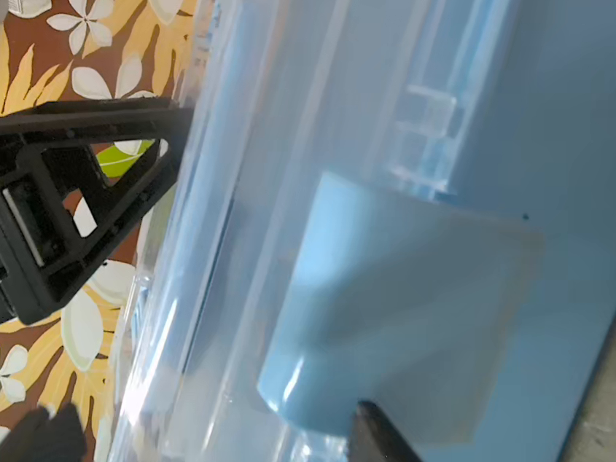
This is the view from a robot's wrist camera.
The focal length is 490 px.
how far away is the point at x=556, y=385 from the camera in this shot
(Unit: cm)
16.7 cm.
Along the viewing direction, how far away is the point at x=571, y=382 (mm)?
169 mm.
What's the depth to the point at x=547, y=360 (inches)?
6.4 in.
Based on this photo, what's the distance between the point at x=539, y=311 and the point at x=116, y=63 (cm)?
67.8 cm.
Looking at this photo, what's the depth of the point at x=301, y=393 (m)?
0.102 m.
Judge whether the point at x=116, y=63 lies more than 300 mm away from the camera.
Yes.
